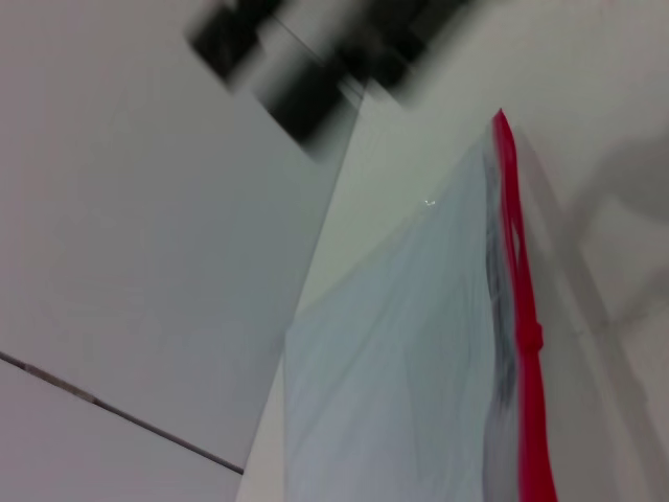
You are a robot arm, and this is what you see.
Estimate depth: point (174, 122). [inches] Answer in JSON. Answer: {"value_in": 17.9}
i need the depth for point (107, 439)
[inches] Answer in JSON. Answer: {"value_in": 15.1}
need distance point (174, 122) to point (107, 439)
[inches] Answer in JSON. Answer: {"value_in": 8.6}
What's the depth of point (276, 471) in this frame? [inches] Answer in JSON. Answer: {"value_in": 15.7}
Point (276, 471) from point (120, 154), distance? [inches] Answer in JSON. Answer: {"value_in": 9.0}
